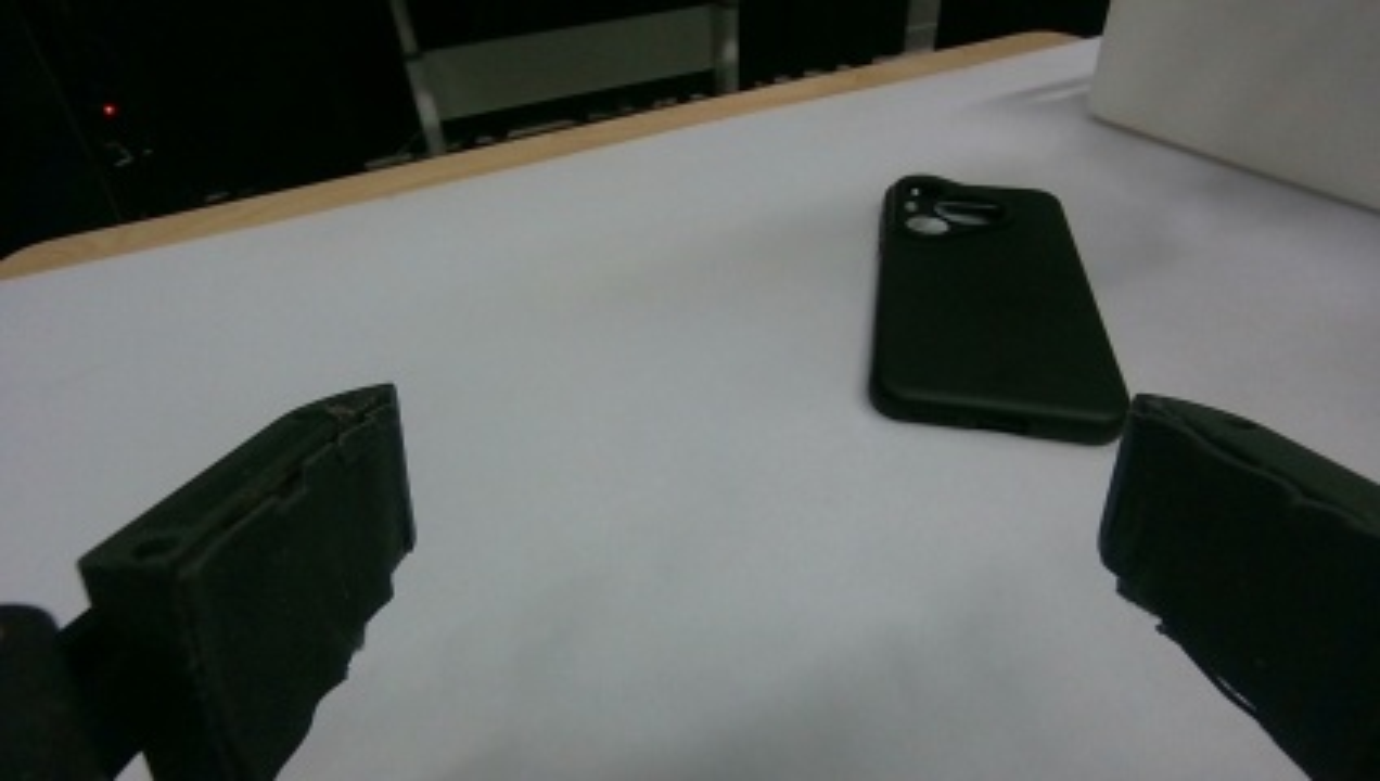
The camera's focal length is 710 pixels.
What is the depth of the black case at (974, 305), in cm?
24.0
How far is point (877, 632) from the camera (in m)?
0.167
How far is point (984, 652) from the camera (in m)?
0.162
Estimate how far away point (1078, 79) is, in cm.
47.5
